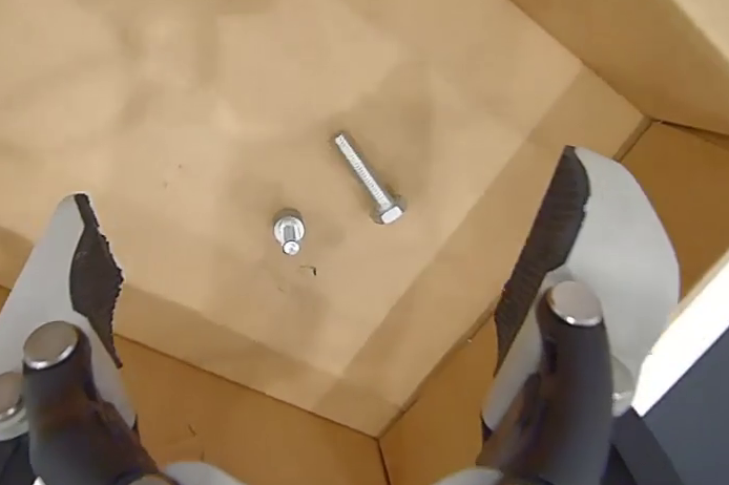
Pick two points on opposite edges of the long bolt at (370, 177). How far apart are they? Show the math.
True span ≈ 4.0 cm
Edge pixels: (346, 132), (395, 222)
Span in the image = √((395 − 346)² + (222 − 132)²) = 102 px
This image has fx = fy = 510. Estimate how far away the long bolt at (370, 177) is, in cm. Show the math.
Distance = focal length × true span / span in the image = 510 × 4.0 / 102 = 20.0 cm
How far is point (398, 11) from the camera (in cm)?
18.2
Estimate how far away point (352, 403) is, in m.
0.246
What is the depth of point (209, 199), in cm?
20.0
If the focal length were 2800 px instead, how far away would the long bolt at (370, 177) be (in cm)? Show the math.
Distance = focal length × true span / span in the image = 2800 × 4.0 / 102 = 109.8 cm
